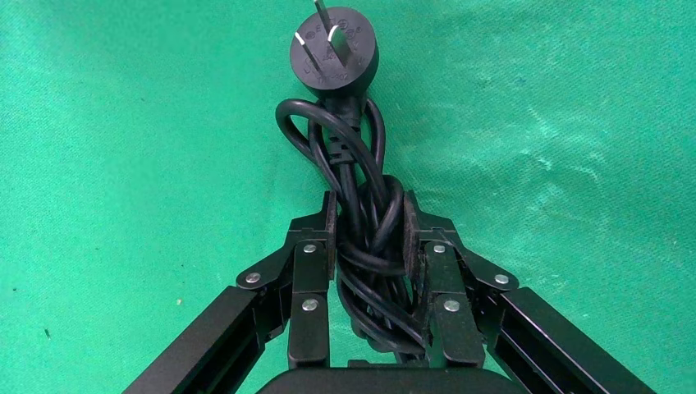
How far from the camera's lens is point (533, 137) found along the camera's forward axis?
158 millimetres

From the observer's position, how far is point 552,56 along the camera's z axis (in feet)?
0.496

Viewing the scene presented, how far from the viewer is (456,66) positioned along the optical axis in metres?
0.161

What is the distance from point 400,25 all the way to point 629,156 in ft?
0.371

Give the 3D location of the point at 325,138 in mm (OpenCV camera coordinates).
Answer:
(-8, -26, 153)

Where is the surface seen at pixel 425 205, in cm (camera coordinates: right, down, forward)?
(4.3, 0.5, 18.0)

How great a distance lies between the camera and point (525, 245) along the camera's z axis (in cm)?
17.1

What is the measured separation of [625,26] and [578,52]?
0.017m

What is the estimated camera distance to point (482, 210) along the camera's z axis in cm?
17.3

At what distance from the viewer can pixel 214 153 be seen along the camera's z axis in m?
0.185

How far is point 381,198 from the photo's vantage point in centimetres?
14.7

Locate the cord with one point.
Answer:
(361,176)

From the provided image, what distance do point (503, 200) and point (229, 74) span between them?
147mm

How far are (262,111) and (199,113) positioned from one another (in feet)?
0.114

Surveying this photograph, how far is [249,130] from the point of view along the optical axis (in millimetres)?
178
